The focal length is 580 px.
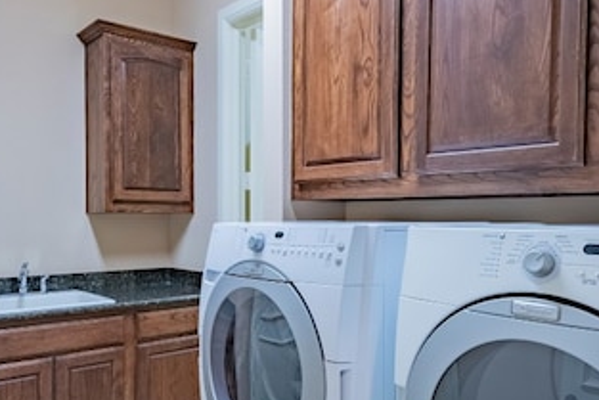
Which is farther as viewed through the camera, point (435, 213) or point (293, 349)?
point (435, 213)

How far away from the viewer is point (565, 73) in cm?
126

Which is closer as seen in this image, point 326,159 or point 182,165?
point 326,159

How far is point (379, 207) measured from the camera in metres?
2.10

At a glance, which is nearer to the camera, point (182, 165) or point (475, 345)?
point (475, 345)

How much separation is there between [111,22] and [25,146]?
864 millimetres

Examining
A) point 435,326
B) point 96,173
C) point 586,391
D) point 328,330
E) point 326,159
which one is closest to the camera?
point 586,391

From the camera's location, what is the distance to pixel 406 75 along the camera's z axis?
1.62 metres

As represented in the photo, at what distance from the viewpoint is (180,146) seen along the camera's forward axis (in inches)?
130

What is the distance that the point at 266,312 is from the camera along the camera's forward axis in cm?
151

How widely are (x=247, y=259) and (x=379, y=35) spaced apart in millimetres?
754

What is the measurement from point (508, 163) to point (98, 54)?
7.99 feet

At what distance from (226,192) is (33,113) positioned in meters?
1.08

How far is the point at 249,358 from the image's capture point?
1.59 m

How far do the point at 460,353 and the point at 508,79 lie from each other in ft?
2.26

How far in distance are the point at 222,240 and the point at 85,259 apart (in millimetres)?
1902

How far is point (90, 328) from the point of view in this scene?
257 cm

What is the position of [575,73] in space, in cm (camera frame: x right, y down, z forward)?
(59, -27, 124)

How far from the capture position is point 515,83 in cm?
136

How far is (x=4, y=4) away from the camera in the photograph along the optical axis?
119 inches

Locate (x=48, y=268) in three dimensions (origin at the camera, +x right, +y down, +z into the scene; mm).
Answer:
(-1337, 373, 3123)

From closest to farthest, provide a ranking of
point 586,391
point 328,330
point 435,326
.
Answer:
point 586,391
point 435,326
point 328,330

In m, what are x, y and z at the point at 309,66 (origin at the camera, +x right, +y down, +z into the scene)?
(0.03, -0.44, 1.94)
